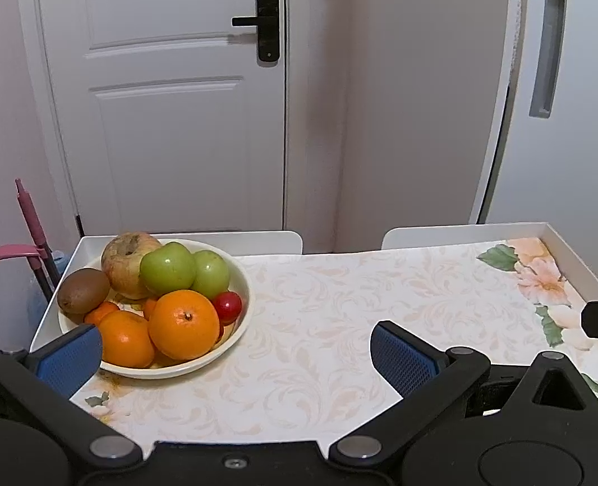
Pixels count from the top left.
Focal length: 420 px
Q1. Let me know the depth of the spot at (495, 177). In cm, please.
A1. 60.9cm

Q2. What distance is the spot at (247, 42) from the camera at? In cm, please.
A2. 116.3cm

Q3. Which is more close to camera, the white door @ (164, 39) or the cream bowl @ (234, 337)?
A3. the cream bowl

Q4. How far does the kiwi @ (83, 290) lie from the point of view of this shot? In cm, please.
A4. 36.4cm

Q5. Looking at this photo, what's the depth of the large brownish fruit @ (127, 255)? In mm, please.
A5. 407mm

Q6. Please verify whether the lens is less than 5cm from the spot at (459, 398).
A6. no

